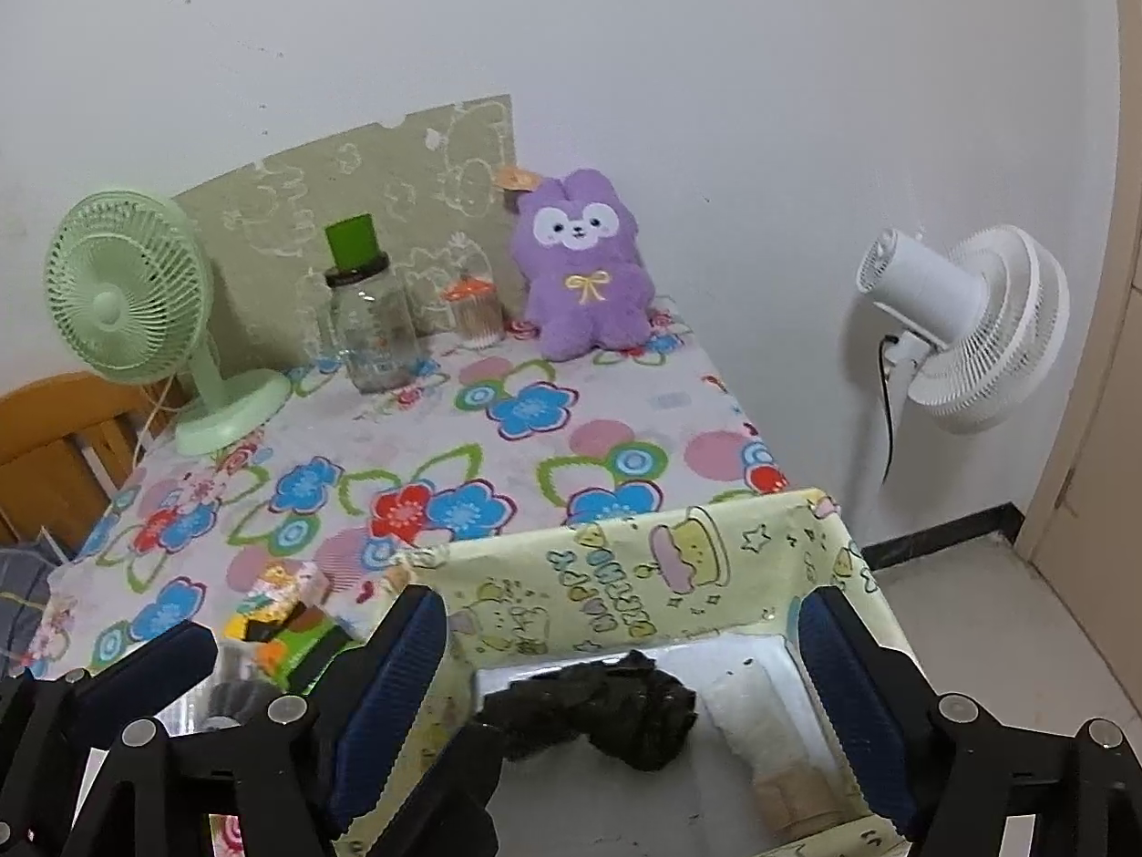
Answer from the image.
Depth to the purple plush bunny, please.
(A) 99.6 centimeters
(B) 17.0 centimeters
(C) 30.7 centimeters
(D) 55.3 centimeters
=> D
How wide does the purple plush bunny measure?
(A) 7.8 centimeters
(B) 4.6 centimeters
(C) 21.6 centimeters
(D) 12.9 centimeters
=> D
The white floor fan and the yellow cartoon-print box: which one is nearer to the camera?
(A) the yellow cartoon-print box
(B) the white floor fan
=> A
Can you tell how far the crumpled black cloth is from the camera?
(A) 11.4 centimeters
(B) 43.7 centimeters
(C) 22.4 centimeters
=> C
